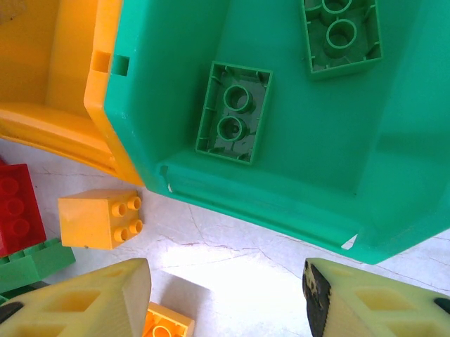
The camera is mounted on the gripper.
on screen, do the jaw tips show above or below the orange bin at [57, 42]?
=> In the picture, the jaw tips are below the orange bin at [57, 42].
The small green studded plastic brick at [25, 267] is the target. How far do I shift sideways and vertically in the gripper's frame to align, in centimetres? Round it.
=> The sideways and vertical offset from the gripper's axis to the small green studded plastic brick at [25, 267] is 14 centimetres left and 7 centimetres down.
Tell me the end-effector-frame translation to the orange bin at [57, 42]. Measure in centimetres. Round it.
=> It's 12 centimetres left, 7 centimetres up and 14 centimetres forward.
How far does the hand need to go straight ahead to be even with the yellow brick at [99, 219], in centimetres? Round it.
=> The yellow brick at [99, 219] is 7 centimetres ahead.
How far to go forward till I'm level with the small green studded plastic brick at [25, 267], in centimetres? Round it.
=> 7 centimetres ahead.
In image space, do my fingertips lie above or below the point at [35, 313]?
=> The fingertips appear above the point at [35, 313] in the photo.
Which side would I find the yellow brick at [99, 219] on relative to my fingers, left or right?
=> I'm going with left.
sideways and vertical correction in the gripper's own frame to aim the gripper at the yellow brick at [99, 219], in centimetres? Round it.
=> Aligning the claw with the yellow brick at [99, 219] in the gripper's own frame takes 8 centimetres left and 3 centimetres down.
